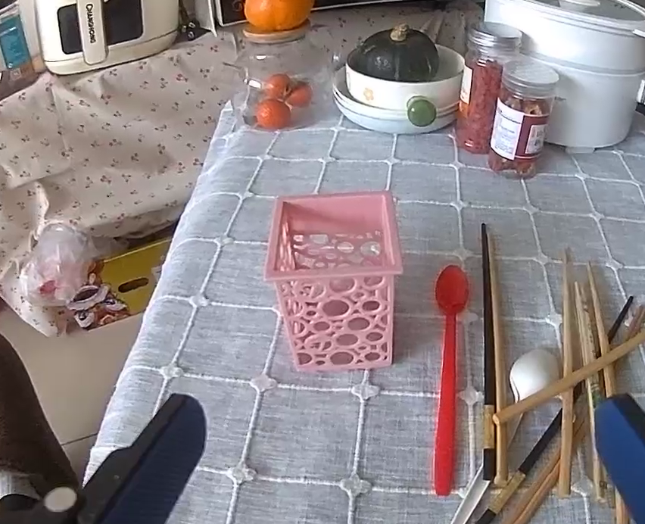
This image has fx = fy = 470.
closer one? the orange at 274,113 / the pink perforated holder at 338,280 The pink perforated holder sits closer.
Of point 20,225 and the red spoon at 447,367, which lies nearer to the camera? The red spoon at 447,367 is nearer the lens.
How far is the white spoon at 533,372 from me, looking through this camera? 11.2 inches or so.
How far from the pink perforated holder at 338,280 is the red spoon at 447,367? 4.1 inches
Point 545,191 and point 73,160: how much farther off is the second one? Depth difference is 6.9 inches.
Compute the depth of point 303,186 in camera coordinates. I'd estimate 18.7 inches.
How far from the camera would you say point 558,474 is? Maybe 9.3 inches.
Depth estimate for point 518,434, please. I'd estimate 10.4 inches.
